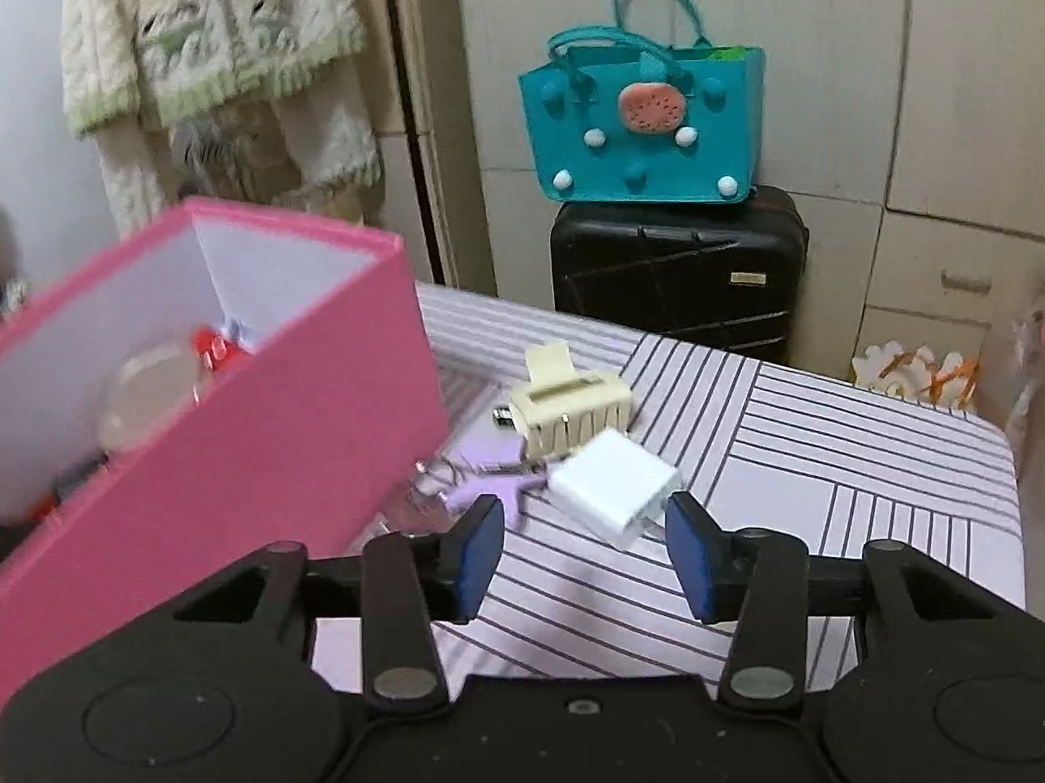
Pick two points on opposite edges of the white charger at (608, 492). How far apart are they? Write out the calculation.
Real size: about 4.3 cm
Edges: (587, 526), (639, 445)
Size in pixels = sqrt((639 - 587)^2 + (526 - 445)^2) = 96 px
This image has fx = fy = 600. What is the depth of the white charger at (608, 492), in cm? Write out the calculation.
Depth = focal length * real size / size in pixels = 600 * 4.3 / 96 = 26.9 cm
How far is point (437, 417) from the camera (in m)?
0.296
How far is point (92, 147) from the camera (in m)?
1.107
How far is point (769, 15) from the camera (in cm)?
75.9
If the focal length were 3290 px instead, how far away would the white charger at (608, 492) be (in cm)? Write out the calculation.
Depth = focal length * real size / size in pixels = 3290 * 4.3 / 96 = 147.4 cm
